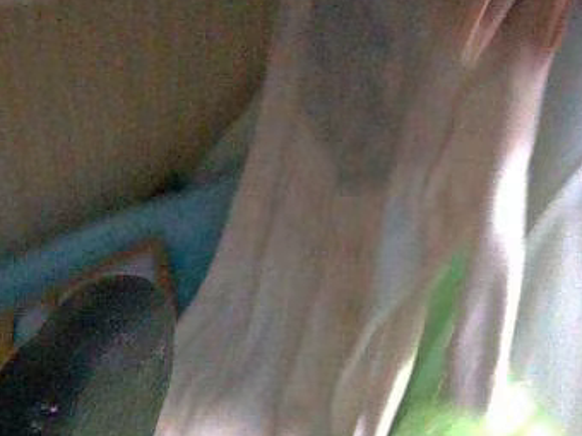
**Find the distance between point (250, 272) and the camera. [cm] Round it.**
About 47 cm

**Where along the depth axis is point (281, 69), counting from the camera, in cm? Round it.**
About 40 cm

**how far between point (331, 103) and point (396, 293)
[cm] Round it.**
About 11 cm

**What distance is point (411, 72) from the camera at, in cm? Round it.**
About 28 cm

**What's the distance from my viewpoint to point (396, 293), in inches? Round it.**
About 12 in

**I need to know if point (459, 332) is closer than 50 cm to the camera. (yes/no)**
Yes

